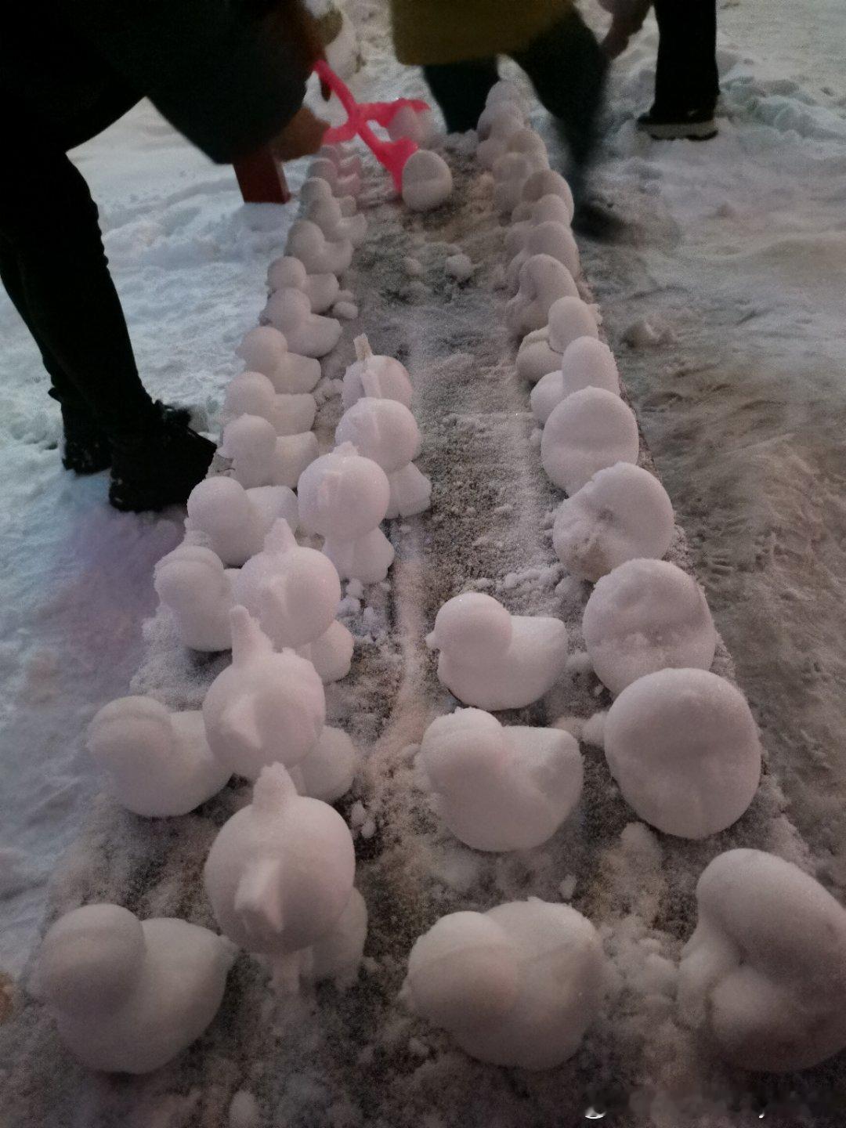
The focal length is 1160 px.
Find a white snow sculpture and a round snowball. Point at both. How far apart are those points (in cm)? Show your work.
White snow sculpture: pixel (282, 874), depth ≈ 55.2 cm
Round snowball: pixel (684, 751), depth ≈ 61.2 cm
Offset across the image ≈ 21.0 cm
Depth offset = 61.2 - 55.2 = 6.0 cm
Distance = sqrt(offset across the image^2 + depth offset^2) = sqrt(21.0^2 + 6.0^2) = 21.8 cm
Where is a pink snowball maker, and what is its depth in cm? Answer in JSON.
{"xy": [364, 117], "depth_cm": 134.8}
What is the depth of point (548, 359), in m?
0.905
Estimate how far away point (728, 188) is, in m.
1.414
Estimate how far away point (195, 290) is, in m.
1.422
